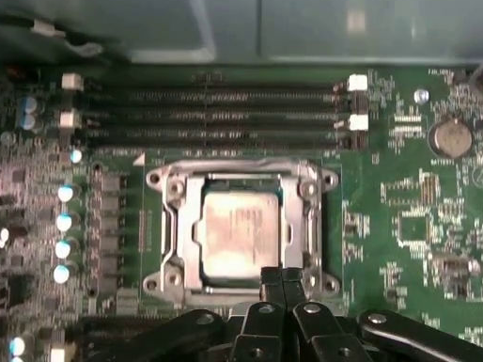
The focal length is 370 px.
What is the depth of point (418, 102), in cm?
20.6
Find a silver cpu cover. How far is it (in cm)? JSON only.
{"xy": [177, 235], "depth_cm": 19.4}
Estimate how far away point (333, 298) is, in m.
0.195
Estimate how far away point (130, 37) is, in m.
0.183
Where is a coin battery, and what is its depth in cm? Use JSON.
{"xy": [449, 137], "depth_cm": 19.8}
